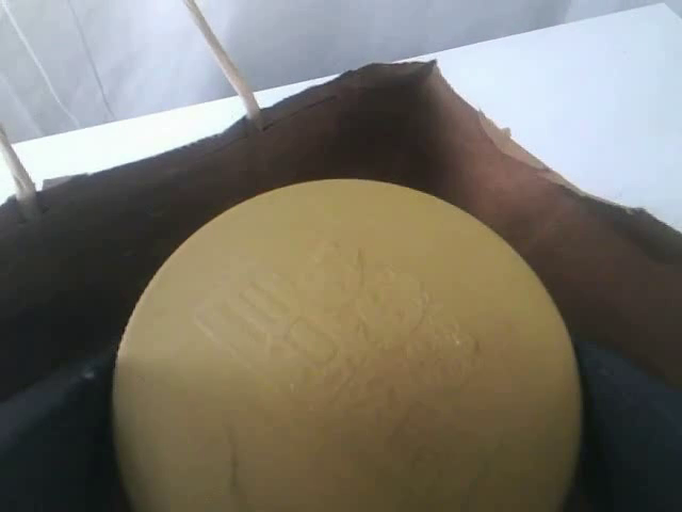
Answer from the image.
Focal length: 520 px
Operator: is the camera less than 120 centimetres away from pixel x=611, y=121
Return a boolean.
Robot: True
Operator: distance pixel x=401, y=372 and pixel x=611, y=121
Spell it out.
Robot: Fifty-eight centimetres.
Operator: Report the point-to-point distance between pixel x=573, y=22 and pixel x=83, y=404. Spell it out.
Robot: Seventy-three centimetres.
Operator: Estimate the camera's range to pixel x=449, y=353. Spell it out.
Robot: Nine centimetres.
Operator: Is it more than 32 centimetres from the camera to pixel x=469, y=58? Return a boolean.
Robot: True
